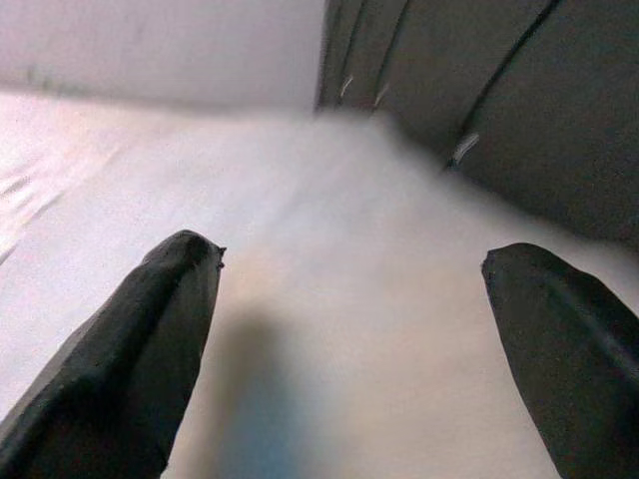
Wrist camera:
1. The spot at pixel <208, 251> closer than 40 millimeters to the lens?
no
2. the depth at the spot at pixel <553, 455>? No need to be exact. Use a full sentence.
The camera's distance to the spot at pixel <553, 455> comes out to 76 millimeters.
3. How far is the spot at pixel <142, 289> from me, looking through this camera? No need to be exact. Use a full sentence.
The spot at pixel <142, 289> has a depth from the camera of 69 millimeters.
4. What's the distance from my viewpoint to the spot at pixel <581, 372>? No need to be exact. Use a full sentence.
Along the camera's viewing axis, the spot at pixel <581, 372> is 67 millimeters out.
